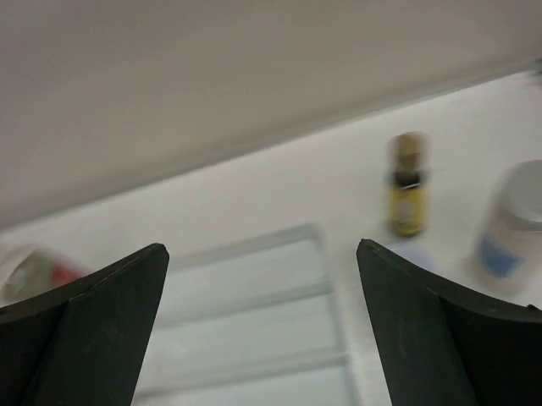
Input: what depth is the jar at (511, 240) at
(in meters) Just the number.
Output: 0.280
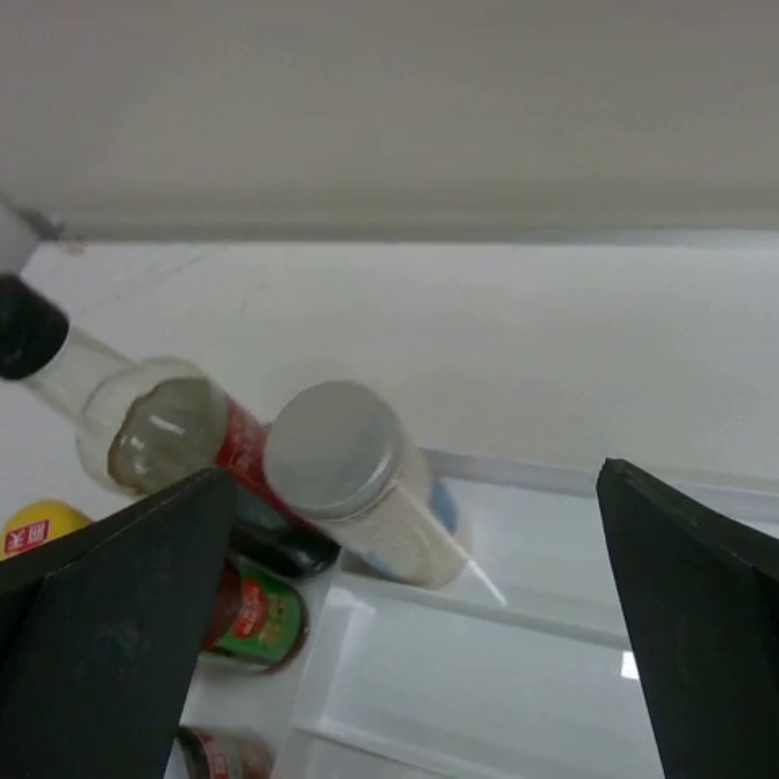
Input: what depth is the jar at (344, 466) at
(in meters) Just the number.
Output: 0.254
